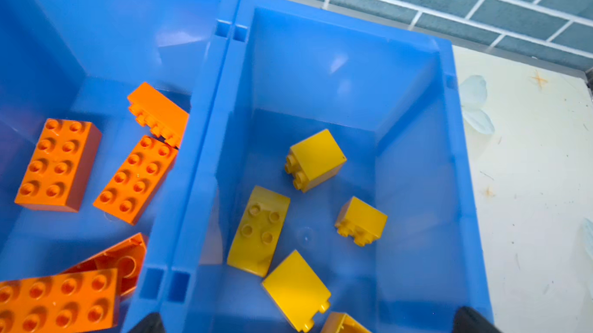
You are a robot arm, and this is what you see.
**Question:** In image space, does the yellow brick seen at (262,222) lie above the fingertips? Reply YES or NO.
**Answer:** YES.

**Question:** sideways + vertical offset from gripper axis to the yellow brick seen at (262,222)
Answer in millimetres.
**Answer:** 32 mm left; 60 mm down.

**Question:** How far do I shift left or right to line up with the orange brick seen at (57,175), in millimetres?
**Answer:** 177 mm left.

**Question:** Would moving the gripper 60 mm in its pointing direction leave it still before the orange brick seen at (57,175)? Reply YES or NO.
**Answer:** YES.

